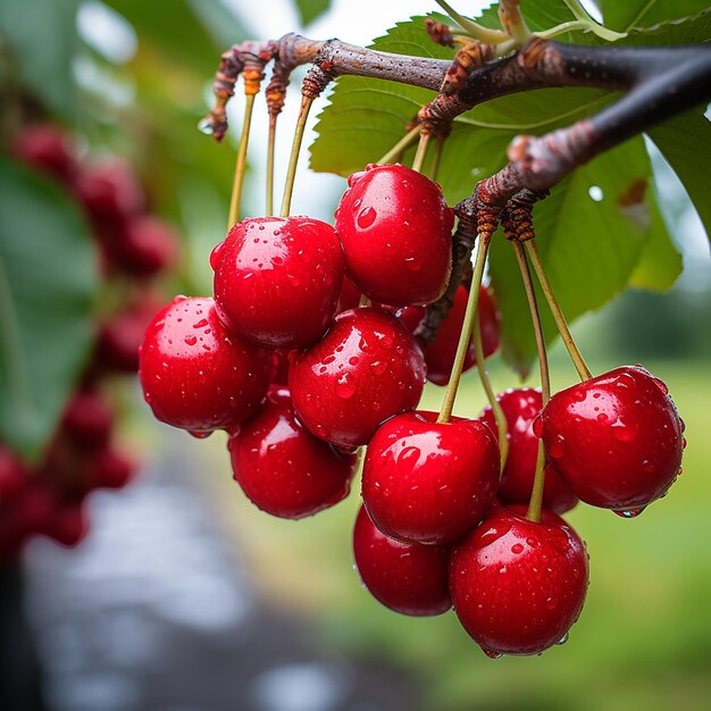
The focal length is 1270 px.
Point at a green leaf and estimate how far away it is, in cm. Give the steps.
Location: (576, 248)
Edges: (503, 354), (642, 141)
Apparent size = sqrt((642 - 503)^2 + (354 - 141)^2) = 254 px
True size ≈ 5.3 cm
Depth = focal length * true size / apparent size = 1270 * 5.3 / 254 = 26.5 cm
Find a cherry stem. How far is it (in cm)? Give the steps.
Location: (543, 378)
Edges: (516, 240), (538, 521)
Apparent size = sqrt((538 - 516)^2 + (521 - 240)^2) = 282 px
True size ≈ 4.6 cm
Depth = focal length * true size / apparent size = 1270 * 4.6 / 282 = 20.7 cm
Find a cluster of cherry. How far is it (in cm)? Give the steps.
Location: (371, 396)
Edges: (212, 265), (585, 555)
Apparent size = sqrt((585 - 212)^2 + (555 - 265)^2) = 472 px
True size ≈ 7.5 cm
Depth = focal length * true size / apparent size = 1270 * 7.5 / 472 = 20.2 cm
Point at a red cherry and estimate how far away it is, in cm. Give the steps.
Location: (519, 582)
Edges: (487, 653), (550, 512)
Apparent size = sqrt((550 - 487)^2 + (653 - 512)^2) = 154 px
True size ≈ 2.4 cm
Depth = focal length * true size / apparent size = 1270 * 2.4 / 154 = 19.8 cm
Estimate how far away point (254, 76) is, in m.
0.226
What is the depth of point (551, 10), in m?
0.216
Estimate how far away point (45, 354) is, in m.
0.352
